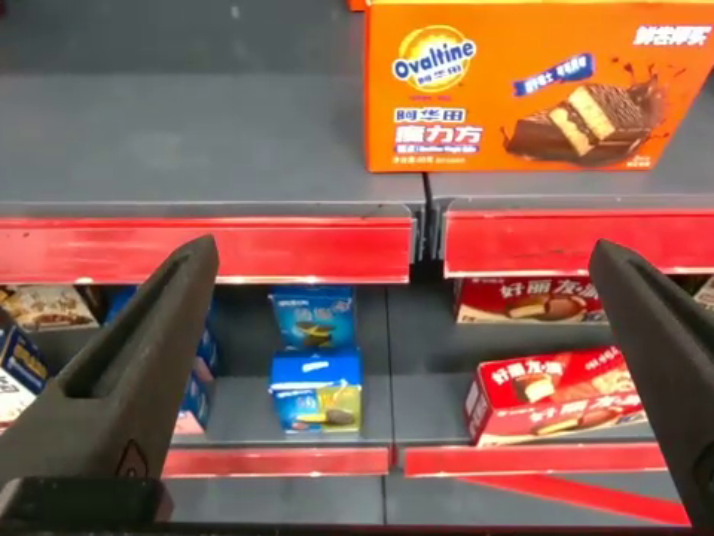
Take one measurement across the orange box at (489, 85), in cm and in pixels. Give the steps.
Actual span ≈ 17.4 cm
Endpoints: (366, 85), (701, 85)
Span in the image = 701 - 366 = 335 px
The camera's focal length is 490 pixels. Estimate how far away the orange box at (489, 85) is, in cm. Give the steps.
Distance from the camera = focal length · actual span / span in the image = 490 · 17.4 / 335 = 25.5 cm
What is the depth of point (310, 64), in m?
0.384
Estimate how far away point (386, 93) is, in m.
0.265
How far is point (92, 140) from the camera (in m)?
0.314
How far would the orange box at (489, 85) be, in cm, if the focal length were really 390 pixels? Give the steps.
Distance from the camera = focal length · actual span / span in the image = 390 · 17.4 / 335 = 20.3 cm
